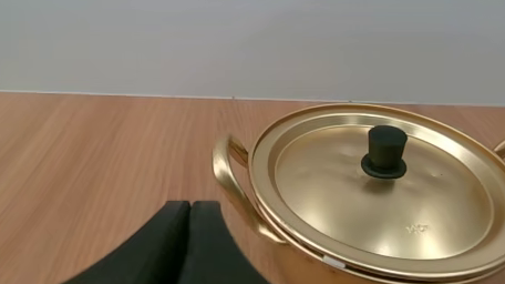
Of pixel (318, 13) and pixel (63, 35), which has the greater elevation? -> Pixel (318, 13)
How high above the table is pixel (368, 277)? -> Roughly 2.5 inches
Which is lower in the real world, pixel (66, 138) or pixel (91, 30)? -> Pixel (66, 138)
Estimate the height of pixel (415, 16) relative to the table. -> Roughly 4.1 inches
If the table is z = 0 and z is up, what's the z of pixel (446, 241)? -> Roughly 2.7 inches
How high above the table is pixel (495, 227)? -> Roughly 2.7 inches
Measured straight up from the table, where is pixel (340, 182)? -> Roughly 2.9 inches
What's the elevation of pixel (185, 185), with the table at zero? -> Roughly 0.0 inches
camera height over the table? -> Roughly 9.5 inches
